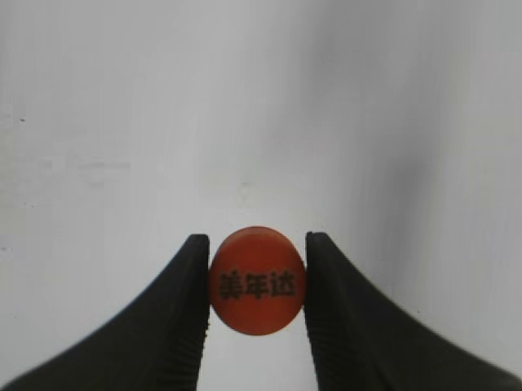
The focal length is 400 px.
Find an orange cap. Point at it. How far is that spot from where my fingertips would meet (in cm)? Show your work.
Where the fingertips would meet: pixel (258, 264), depth ≈ 12.1 cm
Orange cap: pixel (258, 274), depth ≈ 10.9 cm
Forward = object depth − fingertip depth = 10.9 − 12.1 = -1.2 cm
Right of the fingertips ≈ 0.0 cm
Down from the fingertips ≈ 0.0 cm
Distance = √(forward² + right² + down²) = √((-1.2)² + 0.0² + 0.0²) = 1.2 cm
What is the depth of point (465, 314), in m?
0.262
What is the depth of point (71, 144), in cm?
27.0
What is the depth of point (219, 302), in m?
0.109
